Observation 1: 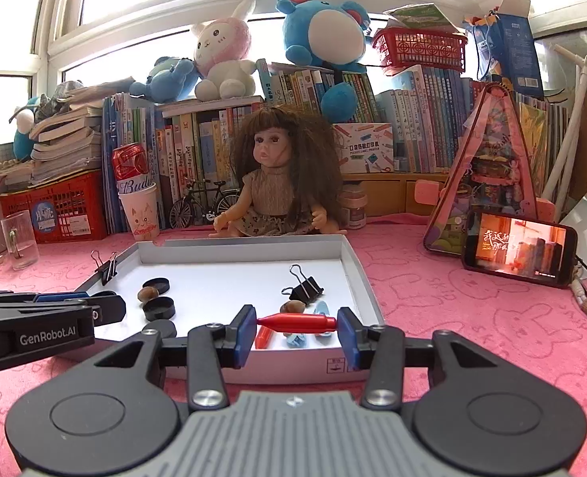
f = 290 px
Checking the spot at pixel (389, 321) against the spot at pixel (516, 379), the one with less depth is the spot at pixel (516, 379).
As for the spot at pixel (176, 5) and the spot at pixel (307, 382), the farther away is the spot at pixel (176, 5).
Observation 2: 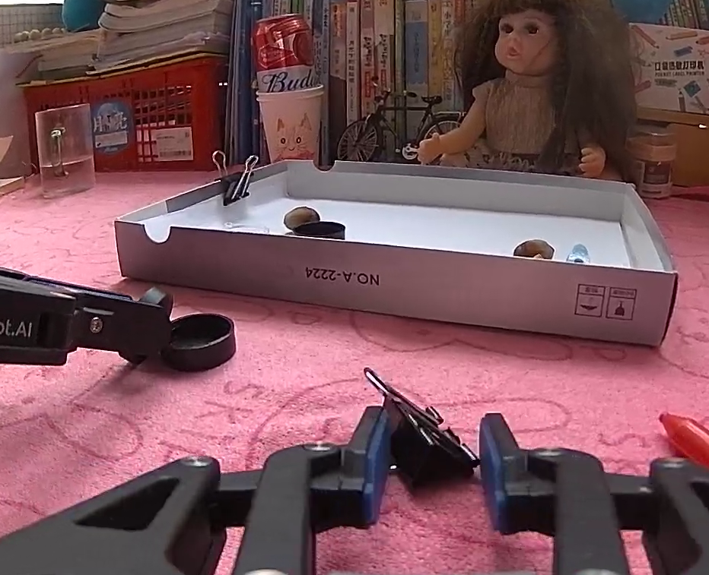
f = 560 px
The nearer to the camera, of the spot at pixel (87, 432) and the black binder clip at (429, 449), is the black binder clip at (429, 449).
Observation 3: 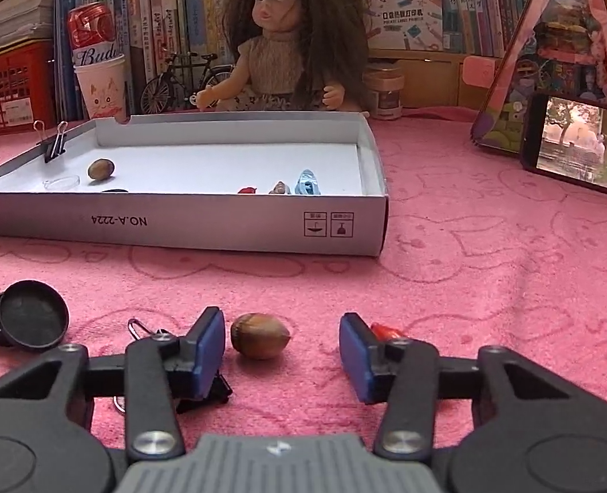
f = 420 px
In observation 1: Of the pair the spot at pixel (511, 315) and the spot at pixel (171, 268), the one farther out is the spot at pixel (171, 268).
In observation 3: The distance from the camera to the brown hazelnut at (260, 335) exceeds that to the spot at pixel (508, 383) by 9 centimetres.
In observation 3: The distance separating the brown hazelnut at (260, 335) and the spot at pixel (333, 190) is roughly 18 centimetres.
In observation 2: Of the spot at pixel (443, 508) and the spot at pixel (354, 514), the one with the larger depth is the spot at pixel (443, 508).
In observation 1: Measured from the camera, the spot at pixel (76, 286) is 34 centimetres away.
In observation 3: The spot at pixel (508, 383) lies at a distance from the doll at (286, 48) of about 50 centimetres.
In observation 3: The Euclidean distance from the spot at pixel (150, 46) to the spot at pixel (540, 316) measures 64 centimetres.
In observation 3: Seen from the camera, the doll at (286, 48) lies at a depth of 49 centimetres.
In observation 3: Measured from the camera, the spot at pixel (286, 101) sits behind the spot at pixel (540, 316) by 33 centimetres.
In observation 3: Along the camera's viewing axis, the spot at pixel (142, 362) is 8 centimetres out.
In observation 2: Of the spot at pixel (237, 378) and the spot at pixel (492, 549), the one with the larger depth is the spot at pixel (237, 378).
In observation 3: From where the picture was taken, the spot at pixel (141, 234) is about 24 centimetres away.
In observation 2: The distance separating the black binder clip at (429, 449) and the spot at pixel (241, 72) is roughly 65 centimetres.
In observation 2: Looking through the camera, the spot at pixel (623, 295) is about 23 centimetres away.
